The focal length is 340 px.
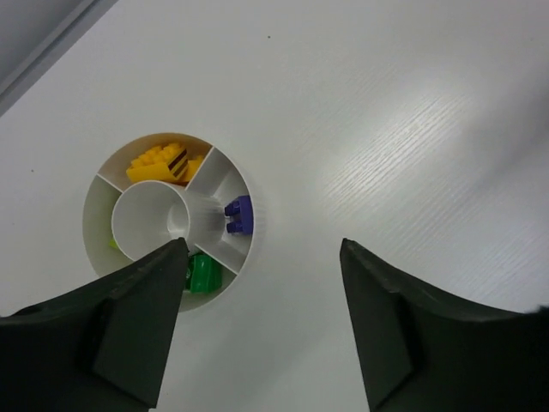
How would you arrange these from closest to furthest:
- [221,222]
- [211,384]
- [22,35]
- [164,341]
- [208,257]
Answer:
[164,341], [208,257], [221,222], [211,384], [22,35]

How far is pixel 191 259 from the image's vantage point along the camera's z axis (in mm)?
303

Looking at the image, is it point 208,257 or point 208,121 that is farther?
point 208,121

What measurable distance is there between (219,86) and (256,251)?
18.5 centimetres

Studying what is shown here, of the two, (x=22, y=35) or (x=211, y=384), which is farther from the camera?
(x=22, y=35)

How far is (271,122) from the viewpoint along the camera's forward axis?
359mm

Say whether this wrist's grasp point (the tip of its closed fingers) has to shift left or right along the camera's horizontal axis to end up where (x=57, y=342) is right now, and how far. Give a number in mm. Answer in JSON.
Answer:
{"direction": "left", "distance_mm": 35}

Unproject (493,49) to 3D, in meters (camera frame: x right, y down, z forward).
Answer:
(0.218, -0.158, 0.336)

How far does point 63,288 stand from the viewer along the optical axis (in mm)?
378

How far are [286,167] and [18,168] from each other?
0.318m

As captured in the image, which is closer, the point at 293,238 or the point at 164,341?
the point at 164,341

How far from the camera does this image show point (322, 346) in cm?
34.1

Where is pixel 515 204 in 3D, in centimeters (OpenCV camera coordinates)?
(23.3, -0.2, 32.7)

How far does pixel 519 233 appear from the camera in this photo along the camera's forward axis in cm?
32.5

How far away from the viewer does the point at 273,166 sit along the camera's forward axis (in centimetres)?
35.7

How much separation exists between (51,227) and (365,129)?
369mm

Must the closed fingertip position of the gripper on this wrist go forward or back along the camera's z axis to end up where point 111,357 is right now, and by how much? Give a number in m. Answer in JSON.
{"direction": "back", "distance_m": 0.066}

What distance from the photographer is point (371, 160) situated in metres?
0.345

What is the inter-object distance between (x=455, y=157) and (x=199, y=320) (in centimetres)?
31.4

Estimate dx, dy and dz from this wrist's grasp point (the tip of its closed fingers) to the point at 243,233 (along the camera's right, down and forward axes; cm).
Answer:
(-2.1, 0.3, 12.0)

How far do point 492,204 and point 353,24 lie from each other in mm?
234

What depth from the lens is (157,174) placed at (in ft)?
0.835

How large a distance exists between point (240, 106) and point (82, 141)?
0.189 m

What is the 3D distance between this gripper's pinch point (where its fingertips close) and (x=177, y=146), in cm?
17.6

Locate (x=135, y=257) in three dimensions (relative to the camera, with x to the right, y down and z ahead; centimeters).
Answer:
(-10.6, 3.8, 25.0)

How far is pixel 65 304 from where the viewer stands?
0.261 ft

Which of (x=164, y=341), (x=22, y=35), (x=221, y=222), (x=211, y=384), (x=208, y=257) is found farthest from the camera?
(x=22, y=35)
